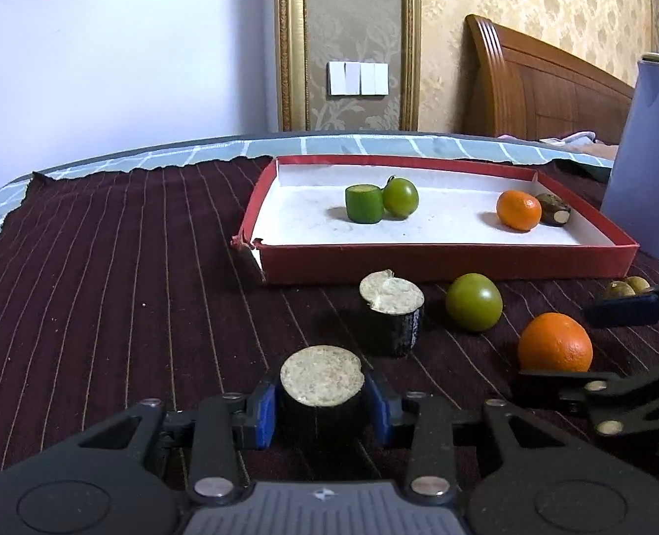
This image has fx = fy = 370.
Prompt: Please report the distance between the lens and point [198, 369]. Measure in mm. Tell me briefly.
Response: Roughly 178 millimeters.

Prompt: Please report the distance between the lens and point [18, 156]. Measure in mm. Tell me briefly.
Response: Roughly 672 millimeters.

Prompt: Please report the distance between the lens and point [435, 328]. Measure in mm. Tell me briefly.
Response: Roughly 202 millimeters.

